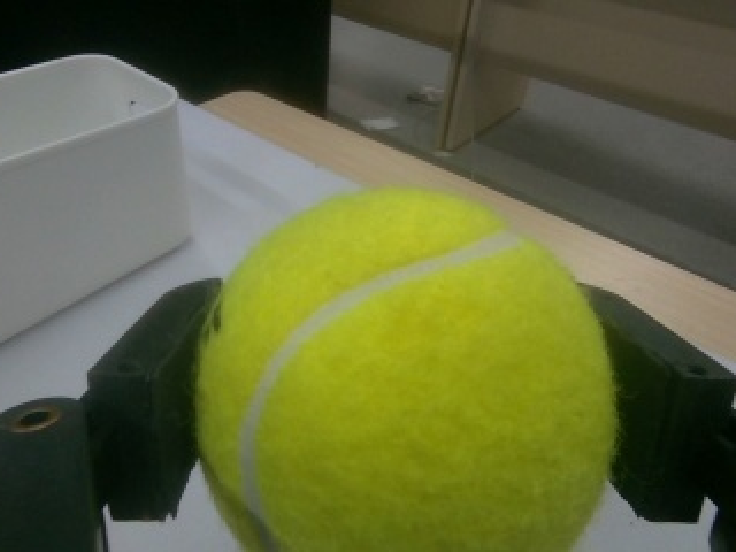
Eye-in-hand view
The distance from the camera to pixel (228, 148) comes out to 41 cm.
From pixel (203, 173) to pixel (509, 175) it is 147 cm.
Pixel (47, 251) sits 24 cm from the camera.
In camera coordinates, pixel (17, 123) has a depth of 28 cm.
Pixel (509, 175) lies at roughly 170 cm from the camera.
The distance between the lens and pixel (332, 56) is 240 cm.
The depth of pixel (203, 173) is 38 cm.
